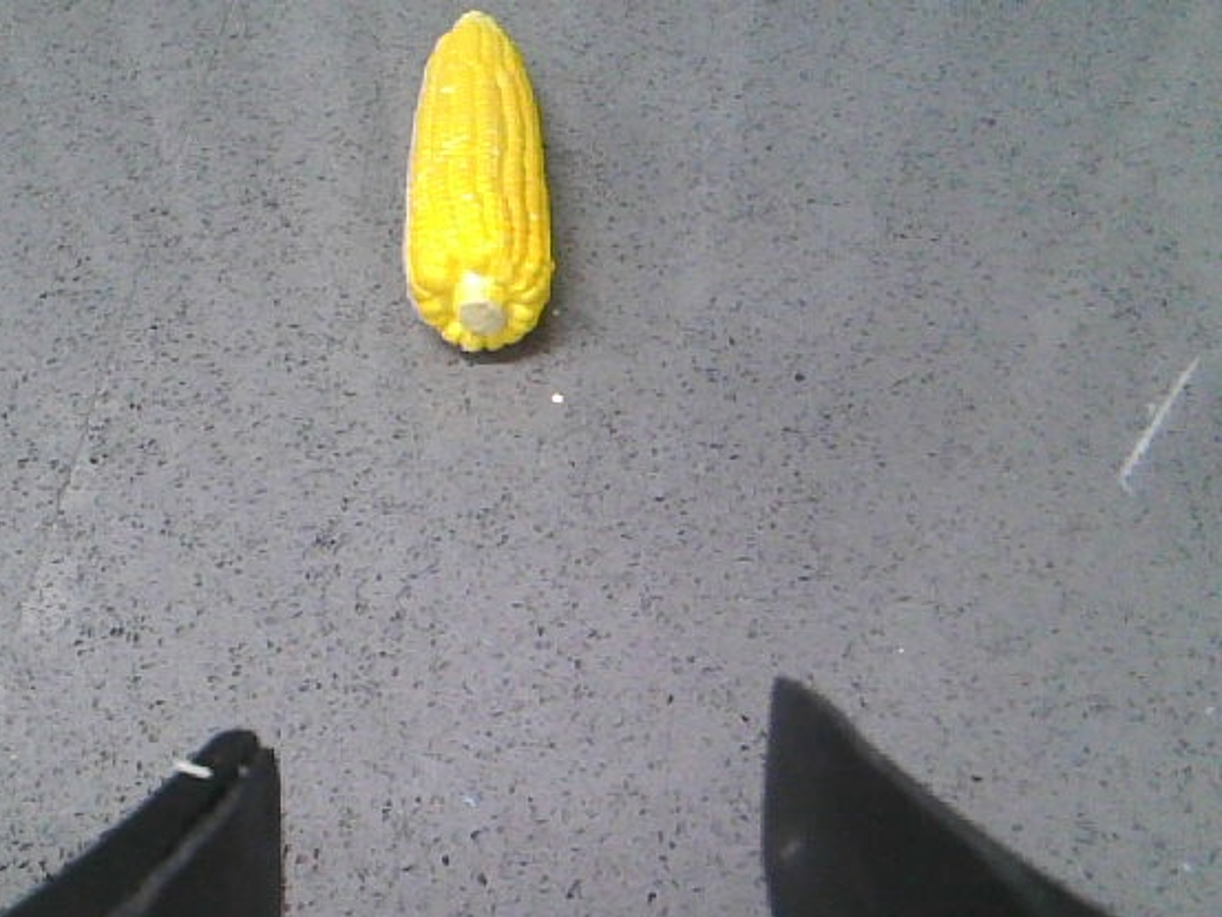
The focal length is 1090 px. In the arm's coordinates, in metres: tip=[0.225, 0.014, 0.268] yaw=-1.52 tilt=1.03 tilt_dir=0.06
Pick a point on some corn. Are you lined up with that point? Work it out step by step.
Corn: at (478, 197)
Going straight down, the gripper lands: below the picture
Error right in the picture ≈ -0.016 m
Error up in the picture ≈ 0.251 m
Picture right, in the arm's axes = (cos(yaw), sin(yaw)) = (cos(-1.52), sin(-1.52)) = (0.051, -0.999)
Picture up, in the arm's axes = (-sin(yaw), cos(yaw)) = (0.999, 0.051)
Move = error right × picture right + error up × picture up = -0.016 × (0.051, -0.999) + 0.251 × (0.999, 0.051) = (0.250, 0.029) m
New position = tip + move = (0.225, 0.014) + (0.250, 0.029) = (0.475, 0.043) m
Length of the move = √(0.250² + 0.029²) = 0.252 m
Lined up (within 0.02 m)? 0.252 ≥ 0.02, so no
